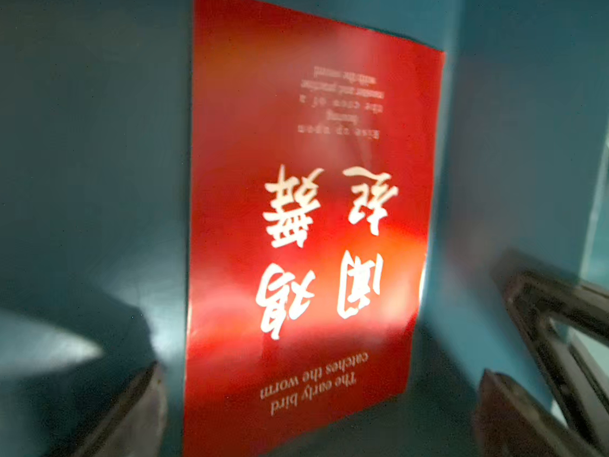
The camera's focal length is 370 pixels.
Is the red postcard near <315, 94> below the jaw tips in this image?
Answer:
no
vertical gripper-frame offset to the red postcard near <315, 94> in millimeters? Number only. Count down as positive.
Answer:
-62
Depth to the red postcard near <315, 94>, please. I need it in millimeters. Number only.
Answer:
113
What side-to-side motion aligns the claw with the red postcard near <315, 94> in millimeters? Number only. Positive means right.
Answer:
-3
